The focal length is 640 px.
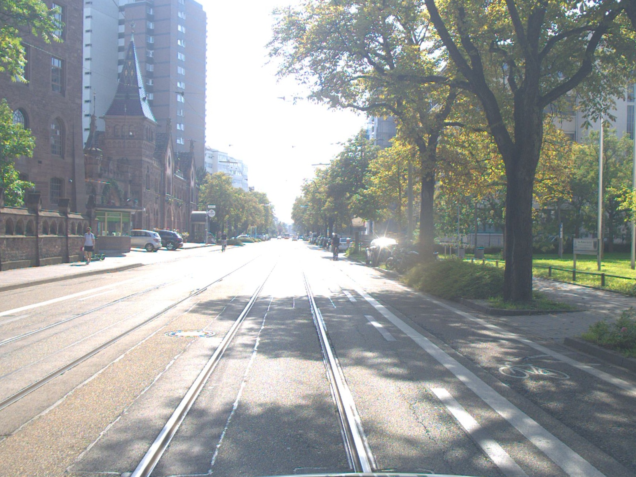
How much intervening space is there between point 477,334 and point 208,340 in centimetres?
440

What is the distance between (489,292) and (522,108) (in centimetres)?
458

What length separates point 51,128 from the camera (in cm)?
4210

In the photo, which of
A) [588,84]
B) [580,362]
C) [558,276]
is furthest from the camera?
[558,276]

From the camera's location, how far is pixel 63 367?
7.54 metres

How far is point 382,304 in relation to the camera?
15367mm

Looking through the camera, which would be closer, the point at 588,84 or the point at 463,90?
the point at 588,84

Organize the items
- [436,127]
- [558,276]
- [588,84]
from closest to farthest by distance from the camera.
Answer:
1. [588,84]
2. [558,276]
3. [436,127]

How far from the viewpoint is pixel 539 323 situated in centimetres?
1265

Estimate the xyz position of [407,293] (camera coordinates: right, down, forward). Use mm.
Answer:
(2639, 1562, 18886)

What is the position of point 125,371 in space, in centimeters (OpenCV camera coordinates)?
(-215, 142, 730)

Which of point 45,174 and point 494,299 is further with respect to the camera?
point 45,174

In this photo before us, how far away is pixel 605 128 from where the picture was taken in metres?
15.9

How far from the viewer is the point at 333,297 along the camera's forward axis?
16.7 m

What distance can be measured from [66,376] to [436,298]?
12468mm

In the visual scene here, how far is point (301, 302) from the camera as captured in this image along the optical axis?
1538 cm

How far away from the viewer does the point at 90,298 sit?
16027mm

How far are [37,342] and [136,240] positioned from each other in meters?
44.6

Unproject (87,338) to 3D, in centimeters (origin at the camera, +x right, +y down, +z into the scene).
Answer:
(-340, 140, 961)

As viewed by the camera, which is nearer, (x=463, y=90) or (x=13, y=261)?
(x=463, y=90)

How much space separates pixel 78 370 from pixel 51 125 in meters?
38.6

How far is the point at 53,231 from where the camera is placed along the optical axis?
29181 mm

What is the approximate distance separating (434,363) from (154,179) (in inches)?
2423
